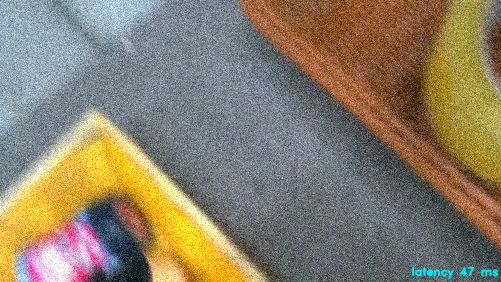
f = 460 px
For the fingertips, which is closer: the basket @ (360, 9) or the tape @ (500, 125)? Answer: The tape is nearest.
